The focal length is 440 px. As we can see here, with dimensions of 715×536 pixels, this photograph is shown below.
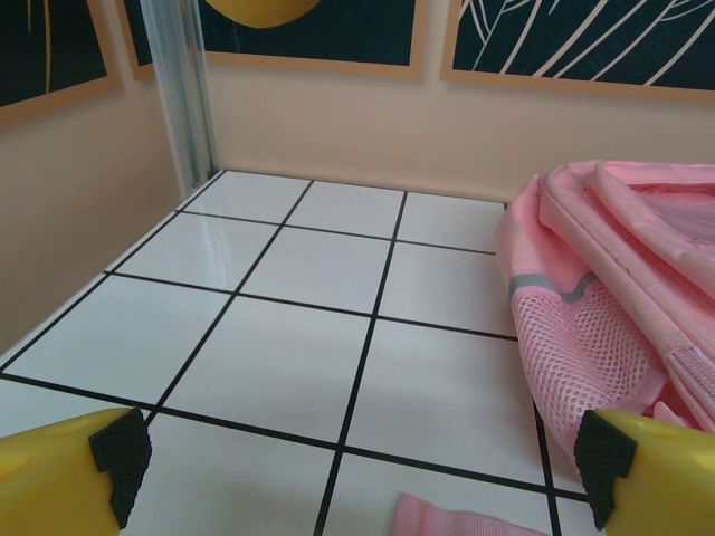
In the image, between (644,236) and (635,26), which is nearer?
(644,236)

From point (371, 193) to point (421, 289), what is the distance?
0.159m

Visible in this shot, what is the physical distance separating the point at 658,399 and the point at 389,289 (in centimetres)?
18.2

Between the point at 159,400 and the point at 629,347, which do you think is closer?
the point at 629,347

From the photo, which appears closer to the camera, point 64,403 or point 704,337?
point 704,337

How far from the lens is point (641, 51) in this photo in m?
0.383

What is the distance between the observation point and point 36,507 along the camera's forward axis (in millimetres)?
64

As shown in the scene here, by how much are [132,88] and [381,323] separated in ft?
1.062

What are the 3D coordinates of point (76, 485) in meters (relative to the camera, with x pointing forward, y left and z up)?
(0.072, 0.046, -0.035)

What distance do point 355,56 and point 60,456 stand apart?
1.437 feet

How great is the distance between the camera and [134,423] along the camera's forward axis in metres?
0.090

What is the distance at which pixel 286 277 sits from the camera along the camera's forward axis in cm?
32.9

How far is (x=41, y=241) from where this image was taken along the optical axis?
314mm

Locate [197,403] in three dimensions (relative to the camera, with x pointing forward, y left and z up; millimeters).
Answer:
(235, 84, -71)

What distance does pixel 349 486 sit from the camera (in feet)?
0.658

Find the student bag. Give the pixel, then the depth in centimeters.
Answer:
(626,289), 19.8 centimeters

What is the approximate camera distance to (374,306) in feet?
1.002

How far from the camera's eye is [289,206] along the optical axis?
42.1 centimetres
